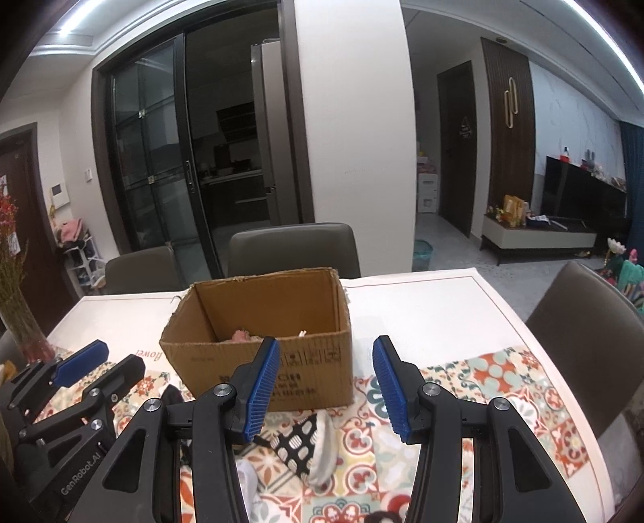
### I need the actual distance from the point at <242, 169> to the point at <373, 447>, not the on-screen one.
1: 5.75 m
2: 9.06 m
3: 3.65 m
4: 2.32 m
3

### Range to the point at <238, 180>?
1: 3.03 m
2: 5.18 m
1

### Which of the point at <373, 447> and the point at <208, 292> is at the front, depth-wise?
1: the point at <373, 447>
2: the point at <208, 292>
1

### How far off is the point at <208, 292> from the point at <238, 180>?
1: 3.14 m
2: 1.69 m
1

### What distance is there between the point at <459, 261> and the point at <197, 189>?
1: 4.64 m
2: 2.23 m
2

